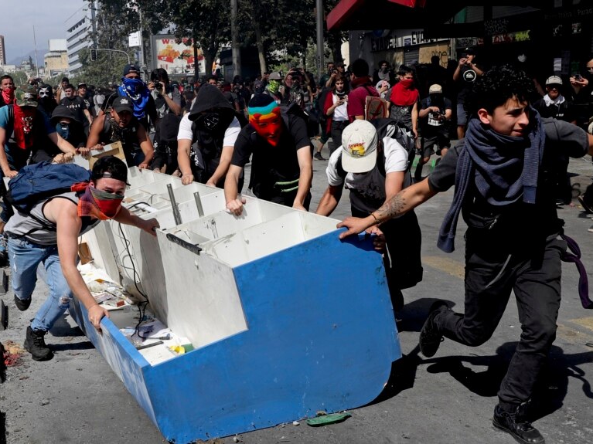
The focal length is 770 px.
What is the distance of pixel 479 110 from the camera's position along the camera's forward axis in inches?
150

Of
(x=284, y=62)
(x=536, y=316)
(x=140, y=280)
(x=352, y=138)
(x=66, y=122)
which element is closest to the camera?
(x=536, y=316)

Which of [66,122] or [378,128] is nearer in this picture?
[378,128]

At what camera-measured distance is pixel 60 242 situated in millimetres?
4766

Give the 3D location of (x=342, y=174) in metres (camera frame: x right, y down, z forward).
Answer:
(0.31, -0.32, 5.22)

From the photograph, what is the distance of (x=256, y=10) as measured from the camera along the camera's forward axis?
36.7 m

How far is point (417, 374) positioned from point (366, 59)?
90.3 feet

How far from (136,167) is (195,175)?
33.3 inches

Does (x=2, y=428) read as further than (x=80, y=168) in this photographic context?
No

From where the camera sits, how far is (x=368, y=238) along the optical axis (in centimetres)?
421

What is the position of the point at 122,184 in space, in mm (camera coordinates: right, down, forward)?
(-1100, -240, 4933)

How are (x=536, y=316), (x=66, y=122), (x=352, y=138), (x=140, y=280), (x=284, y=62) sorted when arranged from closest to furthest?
(x=536, y=316) < (x=352, y=138) < (x=140, y=280) < (x=66, y=122) < (x=284, y=62)

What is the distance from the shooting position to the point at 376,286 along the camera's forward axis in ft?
14.0

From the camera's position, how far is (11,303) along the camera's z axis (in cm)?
705

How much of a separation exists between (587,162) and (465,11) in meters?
10.9

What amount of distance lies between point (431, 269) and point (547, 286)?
3535mm

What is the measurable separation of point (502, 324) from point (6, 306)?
4.21m

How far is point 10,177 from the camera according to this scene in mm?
7796

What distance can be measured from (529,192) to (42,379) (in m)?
3.37

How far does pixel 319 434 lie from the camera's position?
4104 millimetres

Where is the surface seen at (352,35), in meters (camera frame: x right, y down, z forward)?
(2.33, -7.68, 31.89)

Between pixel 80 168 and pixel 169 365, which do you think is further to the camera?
pixel 80 168

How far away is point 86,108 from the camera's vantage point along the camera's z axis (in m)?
17.4
